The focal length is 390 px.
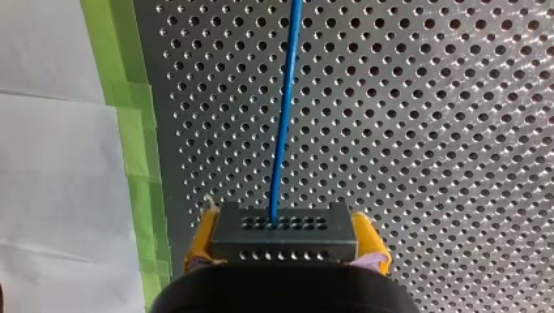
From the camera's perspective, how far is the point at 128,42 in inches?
14.51

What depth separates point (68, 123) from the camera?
1.397 ft

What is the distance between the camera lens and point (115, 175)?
452 millimetres

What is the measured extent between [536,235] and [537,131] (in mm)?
122

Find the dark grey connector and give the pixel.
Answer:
[284,231]

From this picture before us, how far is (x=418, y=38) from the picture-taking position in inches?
13.06

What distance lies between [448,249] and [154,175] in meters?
0.337

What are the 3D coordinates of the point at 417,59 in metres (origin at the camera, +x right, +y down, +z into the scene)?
(0.120, -0.093, 0.340)

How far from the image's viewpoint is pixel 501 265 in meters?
0.437

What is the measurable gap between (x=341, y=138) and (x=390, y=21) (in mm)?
115

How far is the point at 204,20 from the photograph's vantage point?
13.72 inches

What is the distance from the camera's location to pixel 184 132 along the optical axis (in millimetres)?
408

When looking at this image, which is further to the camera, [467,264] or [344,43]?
[467,264]

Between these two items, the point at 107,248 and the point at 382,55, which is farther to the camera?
the point at 107,248

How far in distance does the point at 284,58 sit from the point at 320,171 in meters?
0.123

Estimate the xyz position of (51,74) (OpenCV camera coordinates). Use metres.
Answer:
(-0.229, -0.093, 0.398)

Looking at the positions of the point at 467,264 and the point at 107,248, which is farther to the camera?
the point at 107,248

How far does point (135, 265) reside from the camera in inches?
20.51
